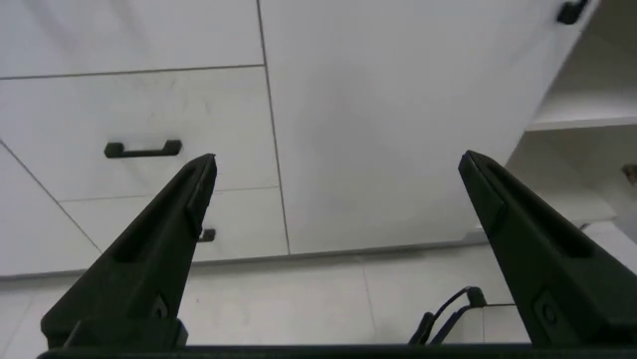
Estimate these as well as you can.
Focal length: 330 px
deeper of the surface at <592, 68> and the surface at <37, 34>: surface at <592, 68>
camera distance difference the surface at <355, 18> vs the surface at <509, 229> (cm): 27.2
the surface at <276, 145> range from camera (cm): 48.6
the surface at <122, 66> / the surface at <371, 124> distance (cm): 32.5
camera range to the surface at <371, 124> (cm): 47.2
the surface at <122, 66> camera depth (cm): 38.8
